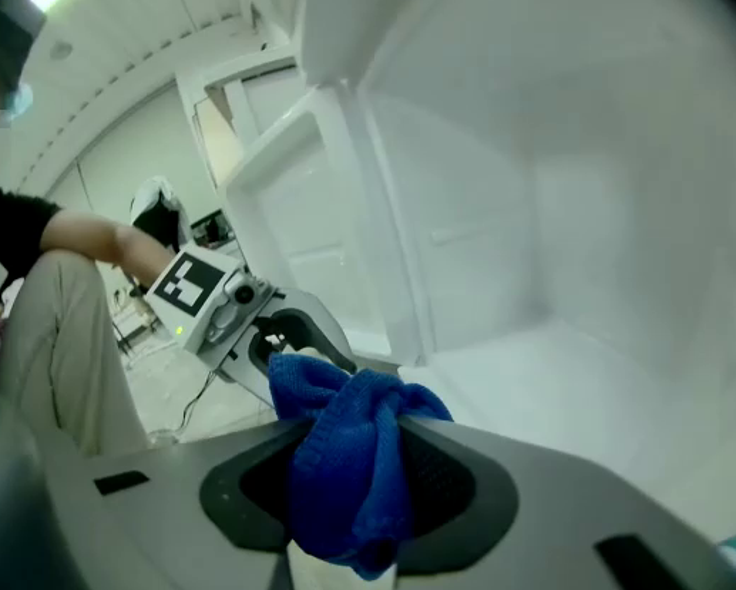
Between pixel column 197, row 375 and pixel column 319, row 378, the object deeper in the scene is pixel column 197, row 375.
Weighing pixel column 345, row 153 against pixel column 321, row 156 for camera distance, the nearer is pixel column 345, row 153.
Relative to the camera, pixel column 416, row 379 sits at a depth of 267 mm.
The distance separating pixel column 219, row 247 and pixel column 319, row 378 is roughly 2710 mm.
